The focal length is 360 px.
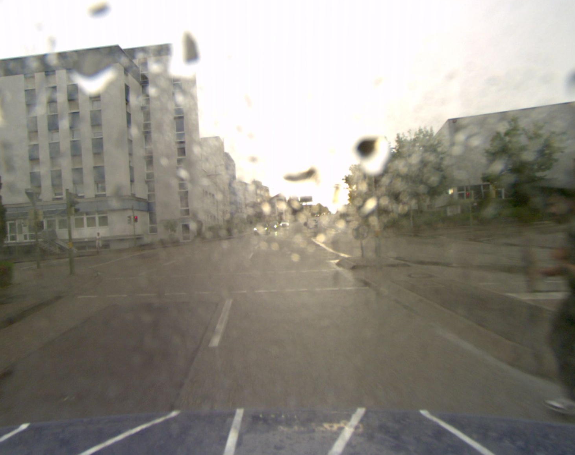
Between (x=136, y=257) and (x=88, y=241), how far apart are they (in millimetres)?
15299

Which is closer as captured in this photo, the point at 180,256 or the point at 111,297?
the point at 111,297

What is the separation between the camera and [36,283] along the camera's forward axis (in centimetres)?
1086

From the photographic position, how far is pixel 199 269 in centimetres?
1336

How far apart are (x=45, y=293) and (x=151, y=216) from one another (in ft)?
104

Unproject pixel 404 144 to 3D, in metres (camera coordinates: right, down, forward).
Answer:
(12.15, -8.85, 40.52)

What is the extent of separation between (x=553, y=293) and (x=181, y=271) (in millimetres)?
11614

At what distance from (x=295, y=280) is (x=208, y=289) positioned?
2638mm

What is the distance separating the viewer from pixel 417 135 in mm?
41658

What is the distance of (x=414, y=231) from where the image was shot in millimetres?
36924

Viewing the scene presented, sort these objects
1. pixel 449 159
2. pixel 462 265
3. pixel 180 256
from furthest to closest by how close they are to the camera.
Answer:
pixel 449 159, pixel 180 256, pixel 462 265

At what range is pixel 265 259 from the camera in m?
16.8

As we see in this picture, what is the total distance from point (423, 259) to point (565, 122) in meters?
39.0

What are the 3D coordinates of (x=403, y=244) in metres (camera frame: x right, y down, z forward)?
(6.53, 0.99, 21.94)

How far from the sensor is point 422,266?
13.0 metres

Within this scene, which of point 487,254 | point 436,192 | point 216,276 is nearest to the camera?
point 216,276

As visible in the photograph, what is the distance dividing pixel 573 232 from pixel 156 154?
4004 centimetres

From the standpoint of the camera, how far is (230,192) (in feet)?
209

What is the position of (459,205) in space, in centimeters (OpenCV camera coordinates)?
(1770, -230, 4061)

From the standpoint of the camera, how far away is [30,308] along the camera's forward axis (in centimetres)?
681

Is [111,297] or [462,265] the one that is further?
[462,265]

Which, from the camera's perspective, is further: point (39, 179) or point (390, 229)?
point (390, 229)

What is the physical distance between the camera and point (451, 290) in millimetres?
8031
